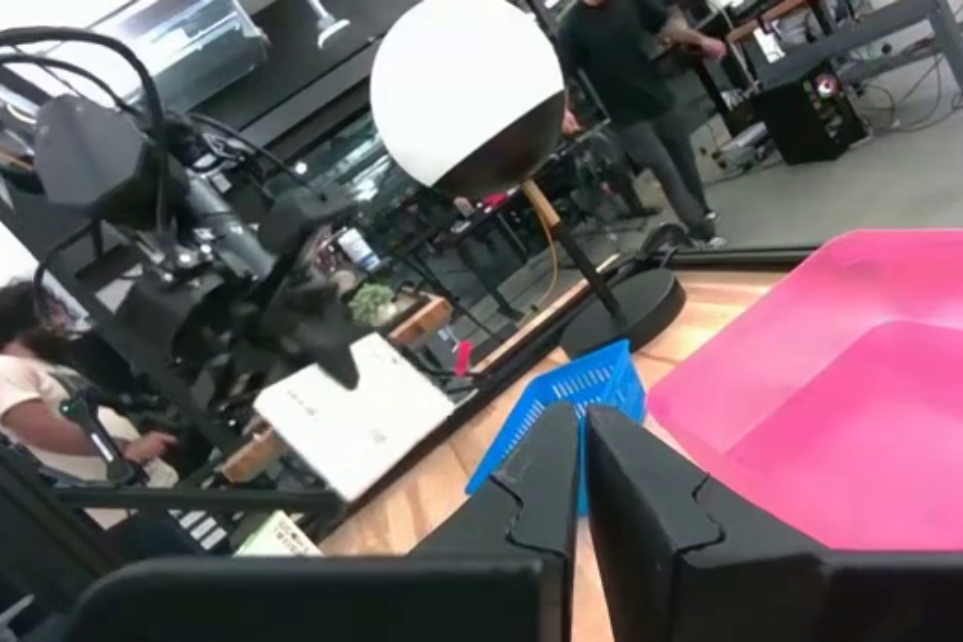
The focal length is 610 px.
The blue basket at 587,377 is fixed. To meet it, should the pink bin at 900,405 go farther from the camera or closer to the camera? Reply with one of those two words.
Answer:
farther
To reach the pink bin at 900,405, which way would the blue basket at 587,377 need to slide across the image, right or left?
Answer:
right
